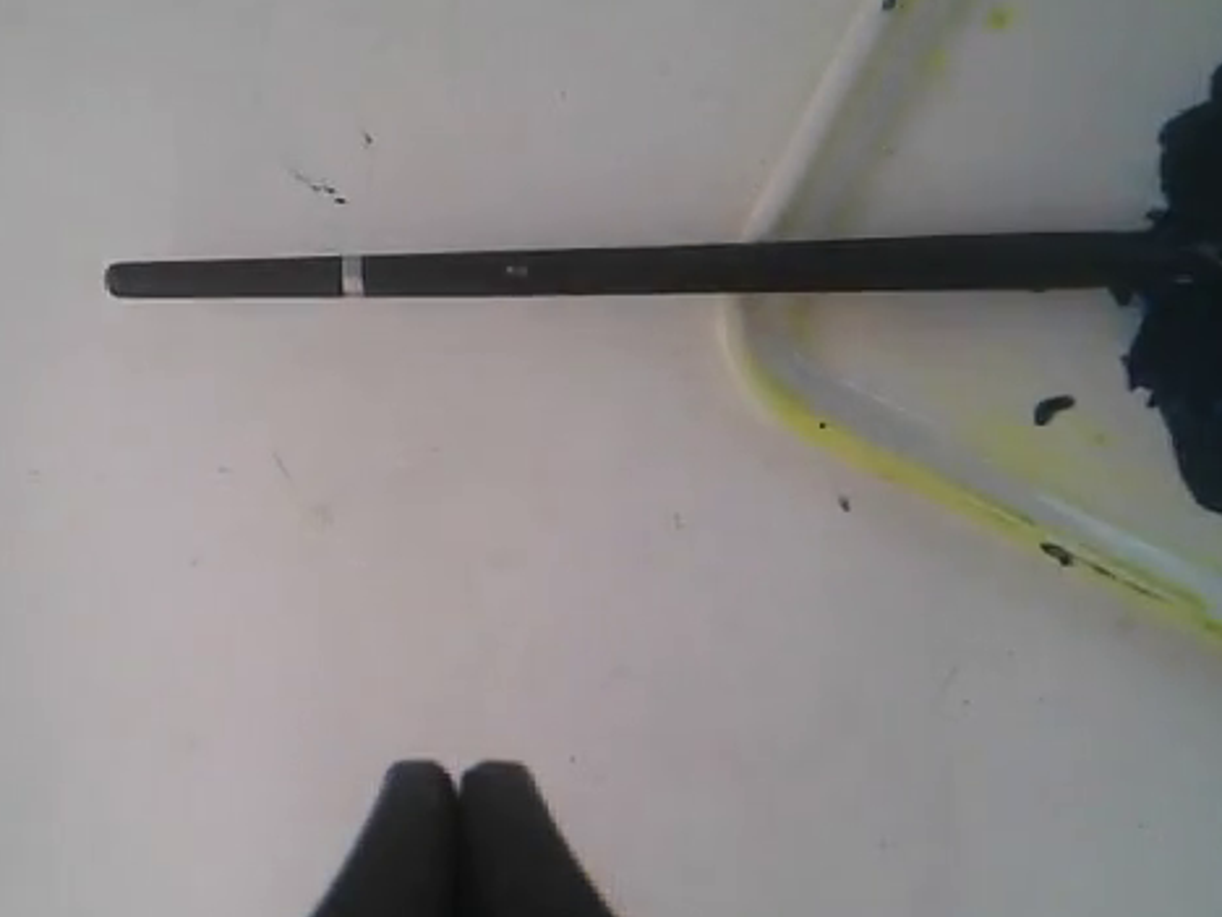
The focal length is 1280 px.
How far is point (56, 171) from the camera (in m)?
0.320
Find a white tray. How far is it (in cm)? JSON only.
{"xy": [1003, 87], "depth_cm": 30.3}
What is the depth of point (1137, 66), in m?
0.300
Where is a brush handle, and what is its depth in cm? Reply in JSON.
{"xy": [1009, 259], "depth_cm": 29.5}
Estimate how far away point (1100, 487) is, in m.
0.313
